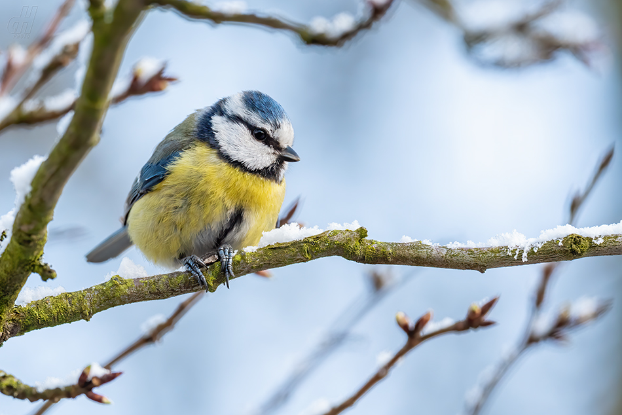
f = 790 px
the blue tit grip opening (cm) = 5
